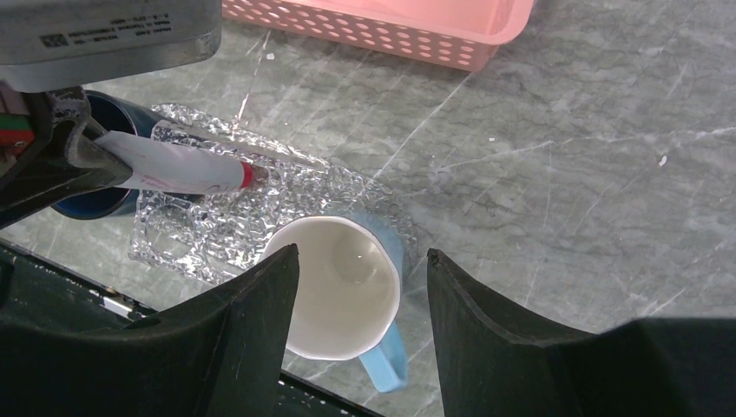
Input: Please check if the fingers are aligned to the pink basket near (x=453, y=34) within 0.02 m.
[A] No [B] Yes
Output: A
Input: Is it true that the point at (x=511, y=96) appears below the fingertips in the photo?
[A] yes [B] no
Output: B
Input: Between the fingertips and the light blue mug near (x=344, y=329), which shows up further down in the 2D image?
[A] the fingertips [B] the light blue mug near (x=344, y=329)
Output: B
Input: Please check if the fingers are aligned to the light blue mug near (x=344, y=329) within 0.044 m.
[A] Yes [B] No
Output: B
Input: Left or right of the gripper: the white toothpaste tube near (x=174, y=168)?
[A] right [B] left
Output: B
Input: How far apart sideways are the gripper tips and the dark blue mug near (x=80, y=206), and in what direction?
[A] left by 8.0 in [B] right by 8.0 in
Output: A
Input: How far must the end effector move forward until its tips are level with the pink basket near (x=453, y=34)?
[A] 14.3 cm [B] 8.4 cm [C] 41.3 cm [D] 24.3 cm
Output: A
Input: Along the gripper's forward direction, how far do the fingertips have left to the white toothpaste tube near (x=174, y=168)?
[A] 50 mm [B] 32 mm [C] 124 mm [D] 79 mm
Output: D
